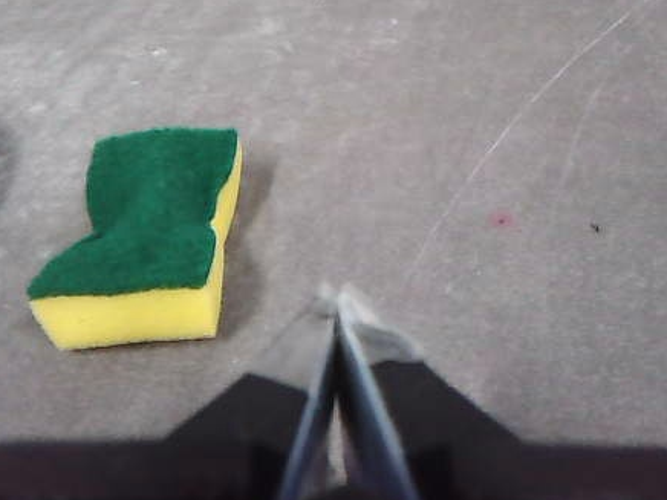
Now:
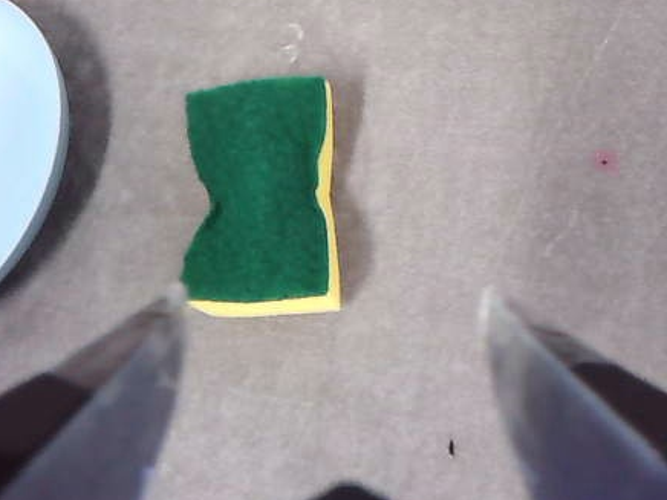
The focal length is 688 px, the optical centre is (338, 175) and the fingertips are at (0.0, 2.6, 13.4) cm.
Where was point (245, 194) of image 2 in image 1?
[134, 208]
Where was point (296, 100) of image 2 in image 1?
[207, 142]
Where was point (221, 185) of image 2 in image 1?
[109, 213]
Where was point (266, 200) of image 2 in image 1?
[156, 208]
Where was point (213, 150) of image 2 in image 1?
[111, 179]
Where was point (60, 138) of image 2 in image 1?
out of view
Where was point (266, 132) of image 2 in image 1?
[171, 161]
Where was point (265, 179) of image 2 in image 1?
[159, 193]
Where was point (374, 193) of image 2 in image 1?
[271, 247]
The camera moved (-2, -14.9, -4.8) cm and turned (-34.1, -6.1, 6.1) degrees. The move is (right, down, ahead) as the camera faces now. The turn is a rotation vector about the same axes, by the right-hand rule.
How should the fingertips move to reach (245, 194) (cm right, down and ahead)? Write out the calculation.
In image 1: (134, 208)
Lens distortion: small
Corrected for the turn = (134, 208) rotated by (34.1, 6.1, -6.1) degrees = (169, -215)
Shift in y = -215 - 194 = -409 px
Pixels from centre = -215 - 175 = -390 px
Depth = (focal length * move down - pixels from centre * move ahead) / shift = (688 * (-14.9) - (-390) * (-4.8)) / (-409) = (-10251.2 - 1872) / (-409) = -12123.2 / (-409) = 29.6 cm
Right of the camera = (x - centre x) * depth / focal length = (245 - 338) * 29.6 / 688 = -4.0 cm
Down from the camera = (y - centre y) * depth / focal length = (194 - 175) * 29.6 / 688 = 0.8 cm
Offset = (right, down, depth) - fingertips = (-4.0, 0.8, 29.6) - (0.0, 2.6, 13.4) = (-4.0, -1.8, 16.2) cm
Between the fingers? no
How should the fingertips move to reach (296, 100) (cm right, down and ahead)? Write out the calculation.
In image 1: (207, 142)
Lens distortion: small
Corrected for the turn = (207, 142) rotated by (34.1, 6.1, -6.1) degrees = (233, -319)
Shift in y = -319 - 100 = -419 px
Pixels from centre = -319 - 175 = -494 px
Depth = (focal length * move down - pixels from centre * move ahead) / shift = (688 * (-14.9) - (-494) * (-4.8)) / (-419) = (-10251.2 - 2371.2) / (-419) = -12622.4 / (-419) = 30.1 cm
Right of the camera = (x - centre x) * depth / focal length = (296 - 338) * 30.1 / 688 = -1.8 cm
Down from the camera = (y - centre y) * depth / focal length = (100 - 175) * 30.1 / 688 = -3.3 cm
Offset = (right, down, depth) - fingertips = (-1.8, -3.3, 30.1) - (0.0, 2.6, 13.4) = (-1.8, -5.9, 16.7) cm
Between the fingers? no
